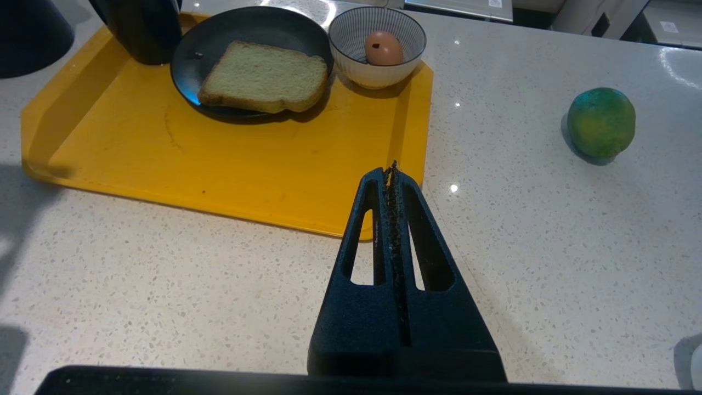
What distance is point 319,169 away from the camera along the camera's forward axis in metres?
0.380

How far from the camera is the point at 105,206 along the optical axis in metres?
0.348

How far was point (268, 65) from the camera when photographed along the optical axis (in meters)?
0.418

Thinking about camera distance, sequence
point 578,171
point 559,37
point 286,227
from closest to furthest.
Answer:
1. point 286,227
2. point 578,171
3. point 559,37

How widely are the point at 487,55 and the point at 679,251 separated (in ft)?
1.068

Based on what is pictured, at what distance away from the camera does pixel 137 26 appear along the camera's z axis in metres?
0.406

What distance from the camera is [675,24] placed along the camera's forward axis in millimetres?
1538

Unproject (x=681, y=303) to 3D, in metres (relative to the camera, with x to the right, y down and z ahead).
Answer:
(0.304, 0.097, 0.322)

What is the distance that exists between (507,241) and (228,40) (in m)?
0.428

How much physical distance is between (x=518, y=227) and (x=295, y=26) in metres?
0.378

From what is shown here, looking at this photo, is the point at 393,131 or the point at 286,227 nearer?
the point at 286,227

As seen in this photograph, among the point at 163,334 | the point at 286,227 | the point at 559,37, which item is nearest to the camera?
the point at 163,334

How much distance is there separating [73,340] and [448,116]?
43.4 cm

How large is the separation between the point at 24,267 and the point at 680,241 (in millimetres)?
632

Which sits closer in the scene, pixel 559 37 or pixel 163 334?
pixel 163 334

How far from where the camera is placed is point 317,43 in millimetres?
453

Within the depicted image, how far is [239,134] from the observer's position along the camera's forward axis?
0.402 meters

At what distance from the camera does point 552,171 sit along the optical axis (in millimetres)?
395

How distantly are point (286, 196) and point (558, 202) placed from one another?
0.946ft

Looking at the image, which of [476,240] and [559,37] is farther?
[559,37]

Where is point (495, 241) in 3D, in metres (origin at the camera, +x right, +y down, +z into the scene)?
(0.141, 0.042, 0.346)

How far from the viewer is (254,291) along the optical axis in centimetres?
31.1

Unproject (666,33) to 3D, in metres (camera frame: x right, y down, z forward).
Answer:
(1.352, -0.711, 1.506)
